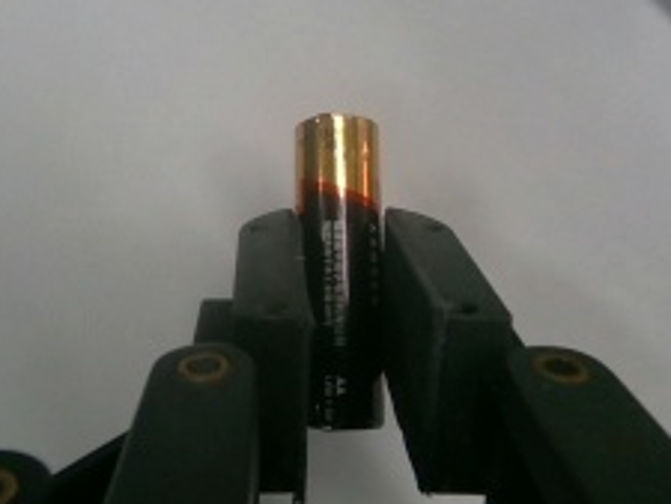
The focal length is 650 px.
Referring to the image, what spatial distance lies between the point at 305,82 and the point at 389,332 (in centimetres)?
7.9

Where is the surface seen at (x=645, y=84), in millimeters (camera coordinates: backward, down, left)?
(-153, -38, -70)

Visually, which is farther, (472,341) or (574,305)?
(574,305)

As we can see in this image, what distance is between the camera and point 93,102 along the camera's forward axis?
6.00 inches

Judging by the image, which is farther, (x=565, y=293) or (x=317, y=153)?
(x=565, y=293)

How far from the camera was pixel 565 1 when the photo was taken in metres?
0.159

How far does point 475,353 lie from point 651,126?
0.100m

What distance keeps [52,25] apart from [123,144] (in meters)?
0.040

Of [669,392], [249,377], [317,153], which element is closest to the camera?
[249,377]

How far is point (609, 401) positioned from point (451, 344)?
1.7cm

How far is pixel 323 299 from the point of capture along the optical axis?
0.099 metres

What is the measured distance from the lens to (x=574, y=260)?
14.2 cm

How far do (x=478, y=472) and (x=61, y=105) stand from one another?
0.418ft

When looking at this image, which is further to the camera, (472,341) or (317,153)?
(317,153)

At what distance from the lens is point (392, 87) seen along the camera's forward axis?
0.153 meters

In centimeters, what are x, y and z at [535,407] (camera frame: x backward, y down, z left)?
(-6.7, 1.5, -2.0)

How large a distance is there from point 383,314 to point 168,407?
0.044m

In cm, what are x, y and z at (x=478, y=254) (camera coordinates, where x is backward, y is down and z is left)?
(-14.3, 0.1, -3.0)

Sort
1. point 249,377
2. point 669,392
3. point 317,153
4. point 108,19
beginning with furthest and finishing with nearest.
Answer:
point 108,19 > point 669,392 > point 317,153 > point 249,377

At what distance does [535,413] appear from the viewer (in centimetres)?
6.6

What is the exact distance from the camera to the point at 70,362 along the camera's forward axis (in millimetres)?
136

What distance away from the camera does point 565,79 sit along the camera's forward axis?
6.04 inches

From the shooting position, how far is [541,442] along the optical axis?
0.064 metres
